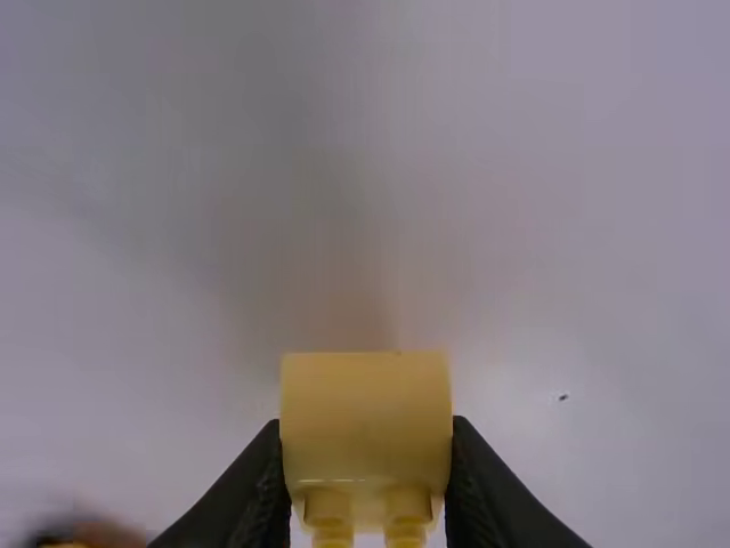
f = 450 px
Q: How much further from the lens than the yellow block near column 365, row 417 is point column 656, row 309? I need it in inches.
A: Approx. 1.7 in
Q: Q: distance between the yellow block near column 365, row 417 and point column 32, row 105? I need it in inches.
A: Approx. 3.5 in
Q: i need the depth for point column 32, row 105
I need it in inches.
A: Approx. 3.4 in
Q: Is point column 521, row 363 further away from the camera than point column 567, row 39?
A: Yes
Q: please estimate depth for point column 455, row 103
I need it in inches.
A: Approx. 3.7 in
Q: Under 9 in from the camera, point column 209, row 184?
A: Yes
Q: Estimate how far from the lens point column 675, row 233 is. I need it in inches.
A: Approx. 4.5 in
